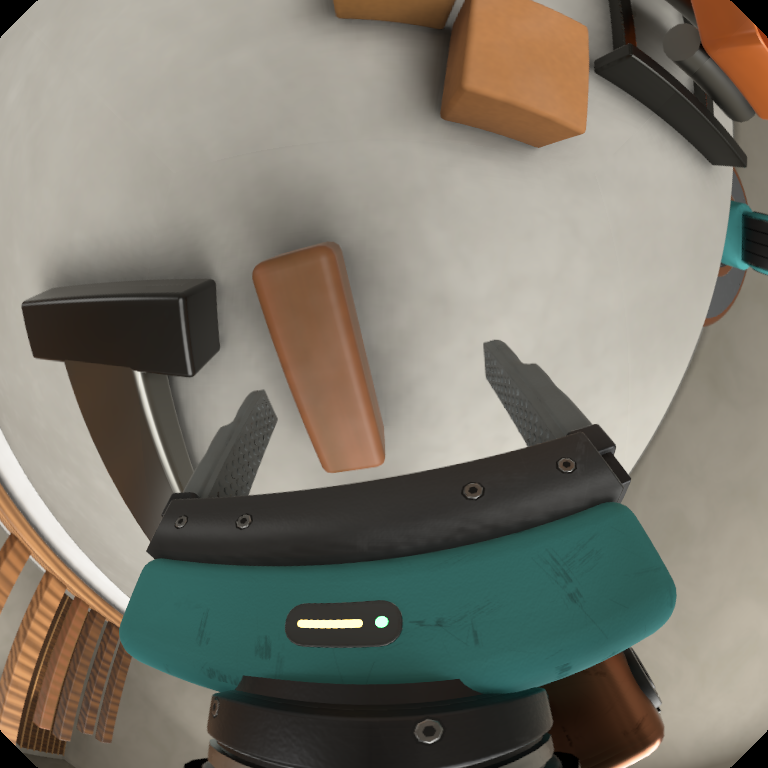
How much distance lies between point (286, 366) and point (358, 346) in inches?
1.79

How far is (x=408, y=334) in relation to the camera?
0.227 m

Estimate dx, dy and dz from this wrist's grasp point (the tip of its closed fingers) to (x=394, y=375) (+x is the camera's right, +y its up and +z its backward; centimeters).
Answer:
(1.3, 0.6, -9.1)

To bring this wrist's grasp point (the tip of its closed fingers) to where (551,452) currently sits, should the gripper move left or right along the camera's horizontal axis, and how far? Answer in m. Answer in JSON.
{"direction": "right", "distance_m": 0.041}

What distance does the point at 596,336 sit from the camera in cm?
23.0

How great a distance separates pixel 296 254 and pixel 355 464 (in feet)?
0.485

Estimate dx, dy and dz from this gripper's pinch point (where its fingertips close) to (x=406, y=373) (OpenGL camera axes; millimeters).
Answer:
(23, 8, -90)

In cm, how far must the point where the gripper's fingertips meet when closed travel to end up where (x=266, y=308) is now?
7.5

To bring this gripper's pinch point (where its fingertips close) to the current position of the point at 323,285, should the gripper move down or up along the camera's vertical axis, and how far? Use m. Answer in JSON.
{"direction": "up", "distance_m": 0.052}

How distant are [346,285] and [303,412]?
8.6 centimetres

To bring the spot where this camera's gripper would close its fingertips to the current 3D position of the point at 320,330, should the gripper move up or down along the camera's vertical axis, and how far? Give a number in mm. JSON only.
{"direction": "up", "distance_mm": 30}

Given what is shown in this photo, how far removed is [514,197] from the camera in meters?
0.177

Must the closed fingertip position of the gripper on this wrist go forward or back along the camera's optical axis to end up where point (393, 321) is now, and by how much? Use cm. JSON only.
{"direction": "forward", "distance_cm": 6.9}

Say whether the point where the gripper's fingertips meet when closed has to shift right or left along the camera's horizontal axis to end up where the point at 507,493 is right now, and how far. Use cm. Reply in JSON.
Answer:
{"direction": "right", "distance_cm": 2.9}

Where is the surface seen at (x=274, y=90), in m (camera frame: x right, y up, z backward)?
(-0.073, 0.197, -0.133)

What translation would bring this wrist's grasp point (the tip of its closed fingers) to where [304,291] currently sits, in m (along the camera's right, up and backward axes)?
(-0.038, 0.049, -0.007)

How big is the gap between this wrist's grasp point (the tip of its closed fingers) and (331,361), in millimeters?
40

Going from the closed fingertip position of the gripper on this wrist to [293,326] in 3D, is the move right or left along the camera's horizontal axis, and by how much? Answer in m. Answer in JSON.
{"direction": "left", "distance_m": 0.046}

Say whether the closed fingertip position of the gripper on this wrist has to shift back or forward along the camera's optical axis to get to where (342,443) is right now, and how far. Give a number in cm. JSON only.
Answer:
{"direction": "forward", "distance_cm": 5.9}

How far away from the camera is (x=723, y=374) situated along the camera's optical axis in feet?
2.961
